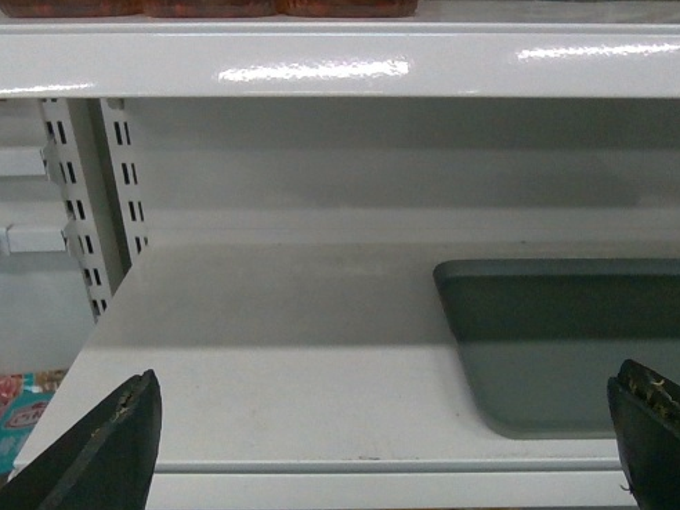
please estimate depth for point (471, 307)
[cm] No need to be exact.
around 58 cm
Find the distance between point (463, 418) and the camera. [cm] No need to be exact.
around 44 cm
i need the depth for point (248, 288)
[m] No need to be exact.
around 0.60 m
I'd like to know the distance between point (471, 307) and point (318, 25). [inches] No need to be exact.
around 15 in
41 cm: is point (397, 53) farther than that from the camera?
no
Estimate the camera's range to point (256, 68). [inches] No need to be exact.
around 10 in
